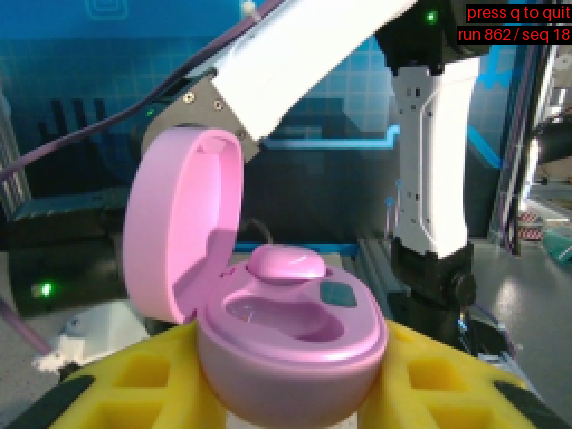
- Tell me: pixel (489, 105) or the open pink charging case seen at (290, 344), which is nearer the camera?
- Of the two, pixel (489, 105) and the open pink charging case seen at (290, 344), the one nearest the camera is the open pink charging case seen at (290, 344).
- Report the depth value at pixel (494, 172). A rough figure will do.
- Seen from the camera, pixel (494, 172) lies at a depth of 70 cm.
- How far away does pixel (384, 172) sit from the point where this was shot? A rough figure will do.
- The picture puts pixel (384, 172) at a depth of 70 cm.
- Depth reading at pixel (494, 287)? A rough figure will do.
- Seen from the camera, pixel (494, 287) lies at a depth of 58 cm.
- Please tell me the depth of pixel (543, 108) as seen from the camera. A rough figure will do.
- The distance from the camera to pixel (543, 108) is 62 cm.
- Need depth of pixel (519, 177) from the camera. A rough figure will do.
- From the lens, pixel (519, 177) is about 66 cm away.
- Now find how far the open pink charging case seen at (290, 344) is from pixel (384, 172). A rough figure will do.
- The actual distance between pixel (384, 172) and the open pink charging case seen at (290, 344) is close to 68 cm.
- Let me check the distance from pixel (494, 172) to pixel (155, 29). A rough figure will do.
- The Euclidean distance from pixel (494, 172) to pixel (155, 29) measures 71 cm.
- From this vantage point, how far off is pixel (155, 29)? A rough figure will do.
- The picture puts pixel (155, 29) at a depth of 62 cm.
